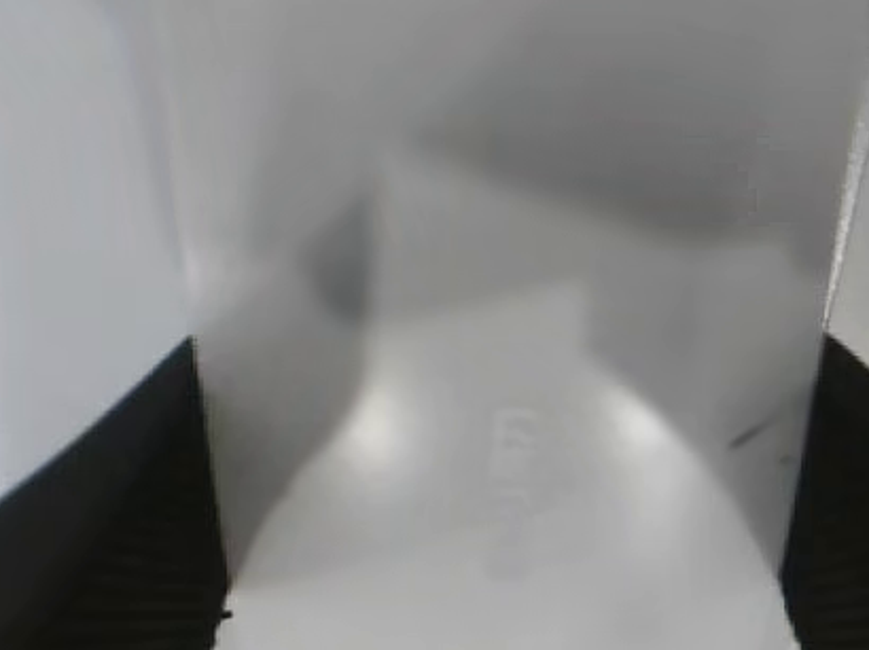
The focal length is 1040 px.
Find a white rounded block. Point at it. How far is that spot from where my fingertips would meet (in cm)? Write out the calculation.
Where the fingertips would meet: at (503, 394), depth ≈ 12.1 cm
White rounded block: at (509, 236), depth ≈ 9.5 cm
Forward = object depth − fingertip depth = 9.5 − 12.1 = -2.6 cm
Right of the fingertips ≈ 0.1 cm
Down from the fingertips ≈ -2.0 cm
Straight-line distance = √(forward² + right² + down²) = √((-2.6)² + 0.1² + (-2.0)²) = 3.3 cm
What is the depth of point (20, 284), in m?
0.168
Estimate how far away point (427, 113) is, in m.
0.091
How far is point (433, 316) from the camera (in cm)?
9.8
